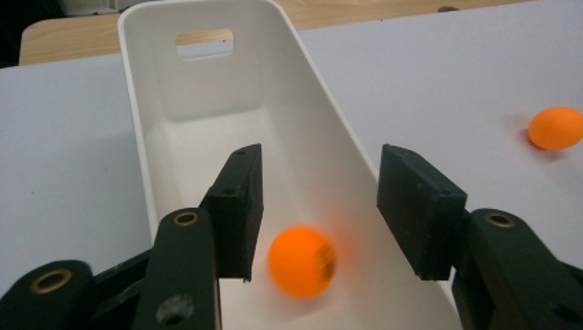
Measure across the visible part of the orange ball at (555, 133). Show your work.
Physical size: about 3.7 cm
Edge pixels: (555, 107), (555, 149)
Size in the image = 149 - 107 = 42 px
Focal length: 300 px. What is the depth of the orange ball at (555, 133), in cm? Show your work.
Distance = focal length * physical size / size in the image = 300 * 3.7 / 42 = 26.4 cm
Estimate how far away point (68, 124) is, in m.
0.243
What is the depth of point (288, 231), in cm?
19.0
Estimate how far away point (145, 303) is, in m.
0.049
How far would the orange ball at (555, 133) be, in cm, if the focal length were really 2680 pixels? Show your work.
Distance = focal length * physical size / size in the image = 2680 * 3.7 / 42 = 236.1 cm
